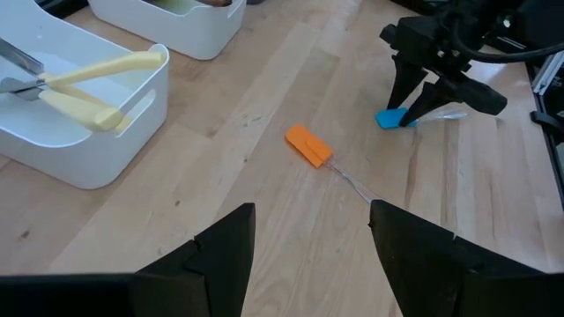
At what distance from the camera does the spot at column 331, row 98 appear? 0.403 m
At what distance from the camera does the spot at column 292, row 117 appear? 0.365 m
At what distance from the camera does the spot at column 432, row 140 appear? 0.405 m
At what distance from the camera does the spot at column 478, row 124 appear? 0.452 m
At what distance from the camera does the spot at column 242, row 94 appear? 0.367 m
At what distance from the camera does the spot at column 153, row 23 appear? 0.351 m
